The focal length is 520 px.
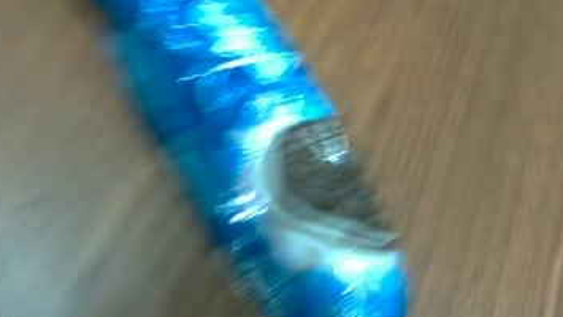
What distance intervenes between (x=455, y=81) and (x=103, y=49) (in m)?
0.144

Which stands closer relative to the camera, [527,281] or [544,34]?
[527,281]

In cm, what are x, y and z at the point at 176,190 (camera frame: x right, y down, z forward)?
(-3.5, 1.1, 17.5)

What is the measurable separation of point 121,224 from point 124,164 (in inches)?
0.80

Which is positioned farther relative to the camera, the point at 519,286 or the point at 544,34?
the point at 544,34

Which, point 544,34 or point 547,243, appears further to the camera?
point 544,34

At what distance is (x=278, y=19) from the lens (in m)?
0.206

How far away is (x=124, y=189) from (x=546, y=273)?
0.169 meters

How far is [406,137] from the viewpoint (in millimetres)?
208

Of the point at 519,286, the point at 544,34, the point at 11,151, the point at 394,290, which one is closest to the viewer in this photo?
the point at 394,290

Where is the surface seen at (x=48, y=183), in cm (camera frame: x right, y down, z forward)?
(-7.4, 0.8, 16.4)

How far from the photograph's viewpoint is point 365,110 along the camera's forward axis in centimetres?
20.6

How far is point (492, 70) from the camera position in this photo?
23.1 cm

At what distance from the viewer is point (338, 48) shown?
21.1 centimetres

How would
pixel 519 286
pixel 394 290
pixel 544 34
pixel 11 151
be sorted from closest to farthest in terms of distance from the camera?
pixel 394 290, pixel 11 151, pixel 519 286, pixel 544 34

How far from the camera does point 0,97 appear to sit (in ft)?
0.548

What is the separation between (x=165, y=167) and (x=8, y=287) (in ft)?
0.196

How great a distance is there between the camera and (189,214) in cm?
17.3

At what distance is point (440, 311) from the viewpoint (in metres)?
0.190

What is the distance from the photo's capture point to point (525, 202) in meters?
0.215

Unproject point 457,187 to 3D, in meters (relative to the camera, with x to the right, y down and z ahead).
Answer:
(0.071, 0.012, 0.208)

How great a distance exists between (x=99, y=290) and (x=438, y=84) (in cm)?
15.6

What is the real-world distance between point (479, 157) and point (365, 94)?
5.6 centimetres
